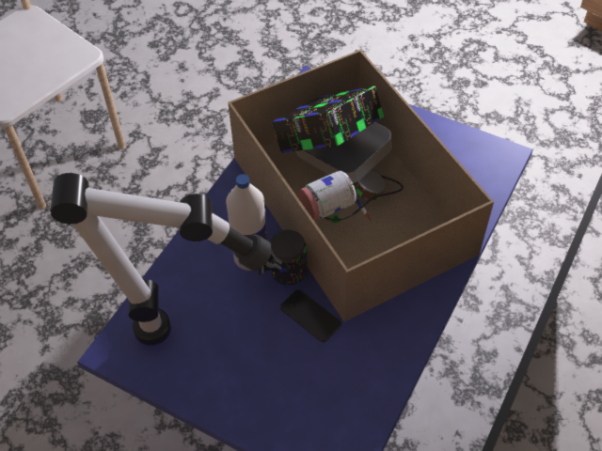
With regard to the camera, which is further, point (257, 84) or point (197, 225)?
point (257, 84)

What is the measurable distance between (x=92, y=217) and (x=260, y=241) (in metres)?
0.359

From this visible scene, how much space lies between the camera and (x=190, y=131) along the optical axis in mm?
3290

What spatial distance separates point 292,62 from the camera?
3.507m

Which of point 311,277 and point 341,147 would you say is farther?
point 341,147

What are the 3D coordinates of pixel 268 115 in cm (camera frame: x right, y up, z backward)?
(-8.8, 29.9, -230.9)

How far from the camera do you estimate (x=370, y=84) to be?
233.4 centimetres

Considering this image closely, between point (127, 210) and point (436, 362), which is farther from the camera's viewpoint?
point (436, 362)

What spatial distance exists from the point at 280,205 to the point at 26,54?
125.8 centimetres

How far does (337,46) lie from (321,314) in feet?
5.827

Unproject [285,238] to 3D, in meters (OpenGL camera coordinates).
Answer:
(-0.037, -0.031, -2.060)

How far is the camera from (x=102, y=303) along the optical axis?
2841 millimetres

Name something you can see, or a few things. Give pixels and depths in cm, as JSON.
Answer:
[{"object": "can", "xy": [370, 185], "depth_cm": 224.2}, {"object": "box", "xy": [327, 120], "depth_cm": 208.9}]

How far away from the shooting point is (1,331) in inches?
109.57

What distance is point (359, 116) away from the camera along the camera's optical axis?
217.8 centimetres

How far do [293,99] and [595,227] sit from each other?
1300 mm

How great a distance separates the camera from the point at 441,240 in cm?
200.6

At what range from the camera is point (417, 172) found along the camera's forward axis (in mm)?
2295
